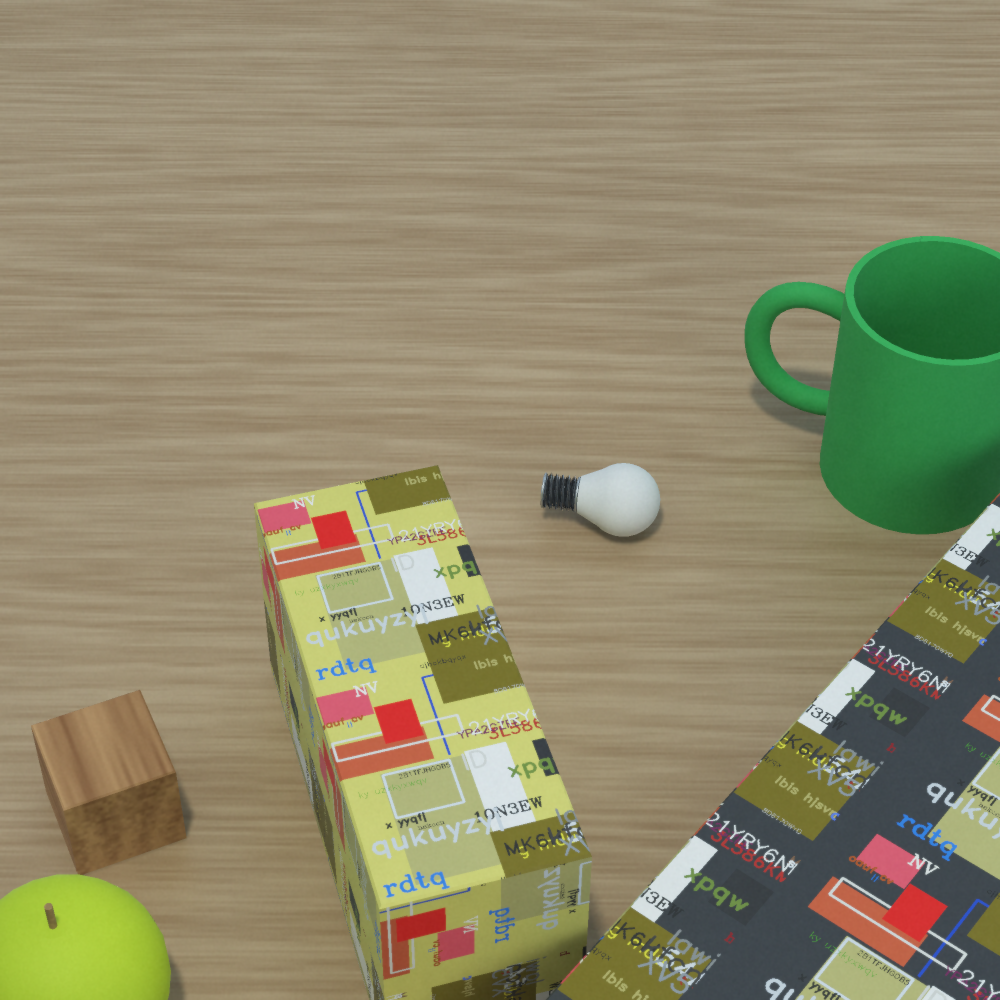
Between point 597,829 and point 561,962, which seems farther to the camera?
point 597,829

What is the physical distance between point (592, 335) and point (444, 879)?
0.344 metres

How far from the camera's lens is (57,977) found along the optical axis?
664 millimetres

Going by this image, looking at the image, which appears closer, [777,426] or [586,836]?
[586,836]

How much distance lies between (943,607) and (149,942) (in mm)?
286

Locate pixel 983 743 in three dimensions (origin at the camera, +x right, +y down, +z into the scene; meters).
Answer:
(0.155, 0.078, 0.729)

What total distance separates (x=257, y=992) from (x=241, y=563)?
185 millimetres

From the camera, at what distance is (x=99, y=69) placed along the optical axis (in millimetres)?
1067

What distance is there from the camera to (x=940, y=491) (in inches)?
33.34

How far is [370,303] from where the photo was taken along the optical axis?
953mm

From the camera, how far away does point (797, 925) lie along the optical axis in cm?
68.1

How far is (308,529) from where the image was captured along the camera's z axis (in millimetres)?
744

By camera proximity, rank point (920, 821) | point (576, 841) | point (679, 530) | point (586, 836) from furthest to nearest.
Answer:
point (679, 530) > point (586, 836) > point (920, 821) > point (576, 841)

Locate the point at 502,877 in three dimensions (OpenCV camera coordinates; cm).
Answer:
(0.1, 10.8, 65.1)

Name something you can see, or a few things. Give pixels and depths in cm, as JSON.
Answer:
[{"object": "bulb", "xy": [607, 497], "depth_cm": 84.4}, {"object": "box", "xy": [420, 746], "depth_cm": 68.3}]

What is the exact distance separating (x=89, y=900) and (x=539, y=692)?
0.638 feet

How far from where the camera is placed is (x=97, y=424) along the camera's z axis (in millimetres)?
902

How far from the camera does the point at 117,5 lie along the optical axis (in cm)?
110.3
